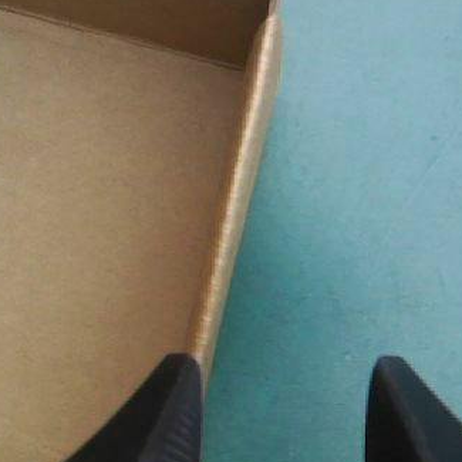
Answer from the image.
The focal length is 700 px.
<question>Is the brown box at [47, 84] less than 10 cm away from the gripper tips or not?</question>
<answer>No.</answer>
